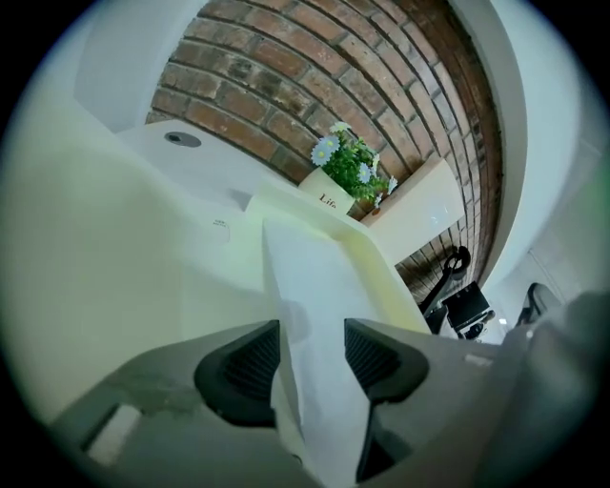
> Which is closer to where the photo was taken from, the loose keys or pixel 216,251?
I don't see the loose keys anywhere in the frame.
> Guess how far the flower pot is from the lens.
That's 0.271 metres.
